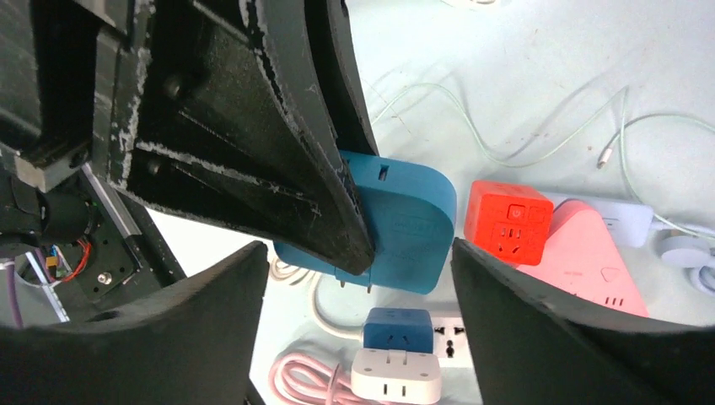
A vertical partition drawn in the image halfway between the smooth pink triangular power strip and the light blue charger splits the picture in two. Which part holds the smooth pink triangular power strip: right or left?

right

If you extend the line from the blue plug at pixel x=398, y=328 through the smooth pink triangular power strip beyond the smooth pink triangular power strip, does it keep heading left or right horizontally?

right

